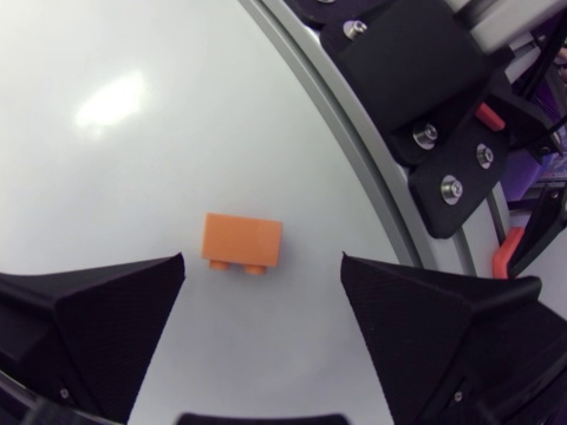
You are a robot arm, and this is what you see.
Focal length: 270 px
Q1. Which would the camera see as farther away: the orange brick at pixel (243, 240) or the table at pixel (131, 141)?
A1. The table

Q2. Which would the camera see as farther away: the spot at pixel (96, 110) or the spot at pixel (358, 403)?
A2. The spot at pixel (358, 403)

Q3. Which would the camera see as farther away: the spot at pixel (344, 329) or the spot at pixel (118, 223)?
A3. The spot at pixel (344, 329)

